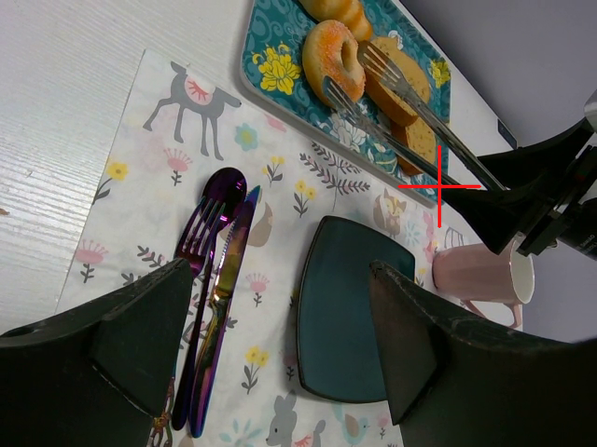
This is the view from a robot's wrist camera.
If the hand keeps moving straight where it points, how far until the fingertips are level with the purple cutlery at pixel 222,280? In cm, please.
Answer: ~7.9 centimeters
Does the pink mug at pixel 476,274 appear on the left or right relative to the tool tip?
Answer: right
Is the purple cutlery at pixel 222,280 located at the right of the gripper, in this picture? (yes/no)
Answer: no
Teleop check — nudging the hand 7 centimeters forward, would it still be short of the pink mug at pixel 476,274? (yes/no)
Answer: yes
